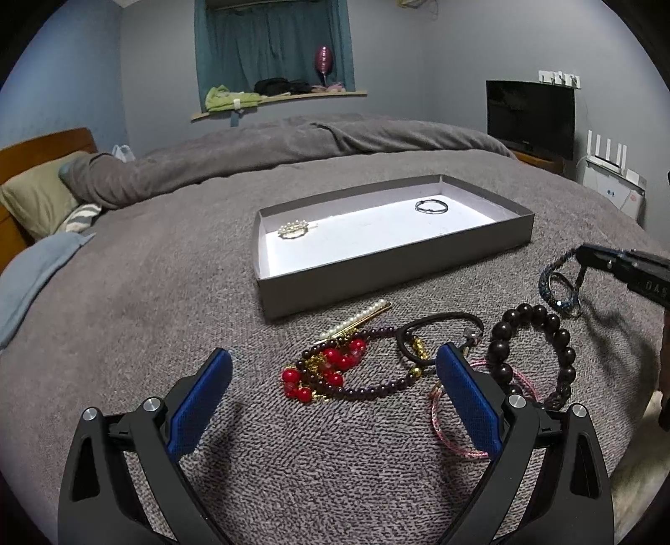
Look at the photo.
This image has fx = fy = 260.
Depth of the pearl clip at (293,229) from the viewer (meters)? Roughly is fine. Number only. 0.33
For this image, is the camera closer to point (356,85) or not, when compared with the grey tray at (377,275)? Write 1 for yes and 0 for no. 0
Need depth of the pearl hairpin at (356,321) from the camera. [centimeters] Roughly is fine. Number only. 17
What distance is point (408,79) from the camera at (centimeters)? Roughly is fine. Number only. 199
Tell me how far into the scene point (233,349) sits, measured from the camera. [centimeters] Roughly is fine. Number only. 16
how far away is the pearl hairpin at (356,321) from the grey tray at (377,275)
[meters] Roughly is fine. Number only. 0.04
